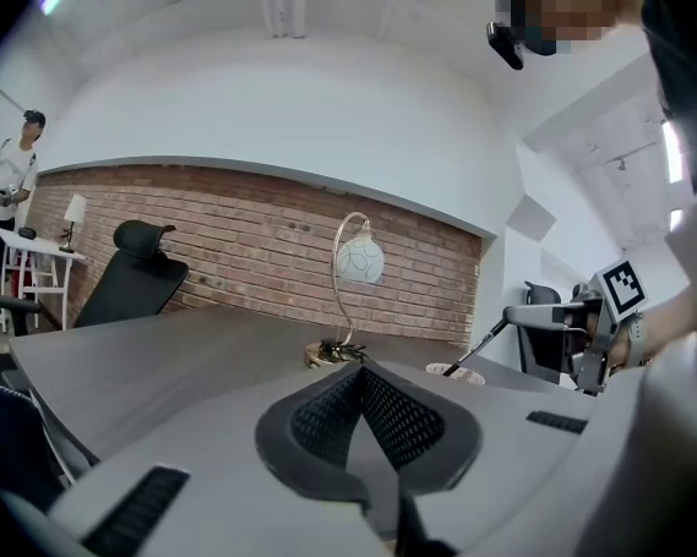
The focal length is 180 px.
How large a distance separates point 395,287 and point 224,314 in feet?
2.593

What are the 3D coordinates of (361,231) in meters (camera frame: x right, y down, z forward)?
(0.038, -0.133, 0.512)

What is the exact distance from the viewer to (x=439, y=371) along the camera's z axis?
10.23 inches

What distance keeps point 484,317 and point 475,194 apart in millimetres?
749

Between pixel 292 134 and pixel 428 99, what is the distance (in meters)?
1.002

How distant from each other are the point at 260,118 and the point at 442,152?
1.054 m

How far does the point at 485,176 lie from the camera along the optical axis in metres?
0.925

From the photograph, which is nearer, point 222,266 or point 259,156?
point 259,156

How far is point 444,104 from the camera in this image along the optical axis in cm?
90.9

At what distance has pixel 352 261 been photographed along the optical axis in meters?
0.461

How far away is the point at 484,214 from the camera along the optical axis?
0.905m

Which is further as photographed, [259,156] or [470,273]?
[470,273]

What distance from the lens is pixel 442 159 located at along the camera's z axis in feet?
2.868

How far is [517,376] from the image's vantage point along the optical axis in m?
0.456

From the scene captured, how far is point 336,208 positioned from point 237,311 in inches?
26.76

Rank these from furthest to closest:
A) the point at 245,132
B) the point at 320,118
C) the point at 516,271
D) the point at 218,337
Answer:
the point at 516,271, the point at 320,118, the point at 245,132, the point at 218,337

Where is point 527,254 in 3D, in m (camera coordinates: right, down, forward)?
(1.140, -0.140, 0.879)

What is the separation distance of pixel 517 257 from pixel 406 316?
78.3cm

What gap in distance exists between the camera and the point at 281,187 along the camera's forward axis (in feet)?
2.855

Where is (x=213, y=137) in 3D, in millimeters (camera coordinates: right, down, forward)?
(-716, -716, 691)

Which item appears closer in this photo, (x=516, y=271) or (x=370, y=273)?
(x=370, y=273)

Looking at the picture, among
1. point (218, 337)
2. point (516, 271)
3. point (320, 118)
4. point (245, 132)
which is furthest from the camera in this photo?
point (516, 271)

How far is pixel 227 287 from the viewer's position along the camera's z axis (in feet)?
2.672
